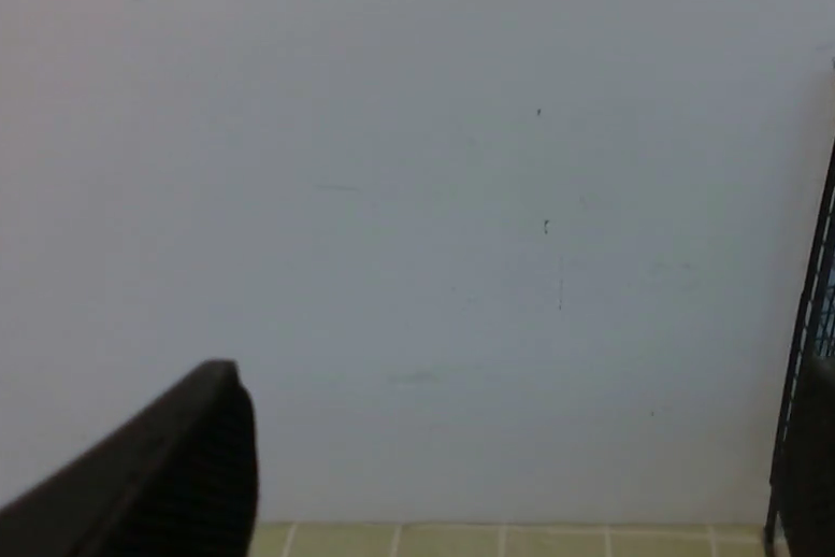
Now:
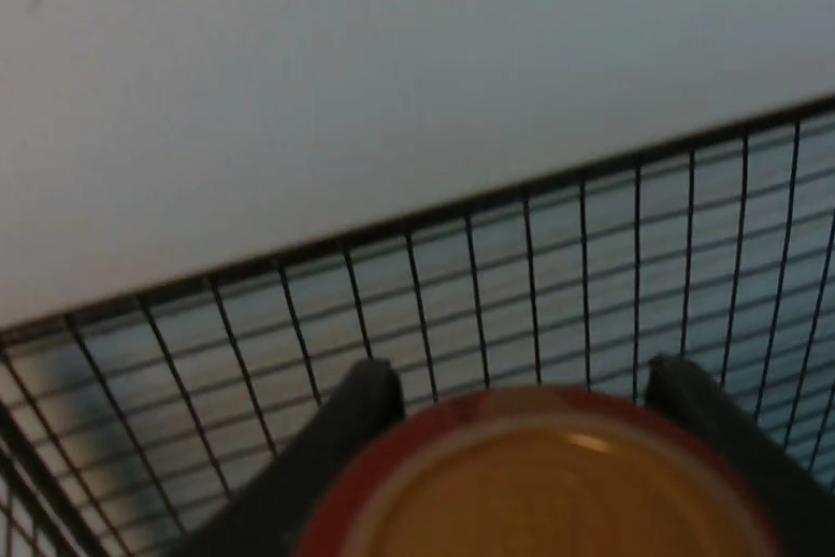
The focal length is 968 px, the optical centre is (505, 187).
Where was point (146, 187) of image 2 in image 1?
out of view
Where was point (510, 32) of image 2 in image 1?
out of view
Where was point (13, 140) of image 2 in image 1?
out of view
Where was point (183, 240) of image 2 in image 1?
out of view
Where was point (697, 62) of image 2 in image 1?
out of view
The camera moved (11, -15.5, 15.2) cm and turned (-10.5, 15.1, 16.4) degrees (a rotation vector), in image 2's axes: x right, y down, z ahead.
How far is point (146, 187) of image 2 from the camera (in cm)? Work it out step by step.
Match in image 1: out of view, so can't triangulate
Estimated depth ≈ 18.6 cm
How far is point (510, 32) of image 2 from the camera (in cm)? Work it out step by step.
Match in image 1: out of view, so can't triangulate
Estimated depth ≈ 19.9 cm
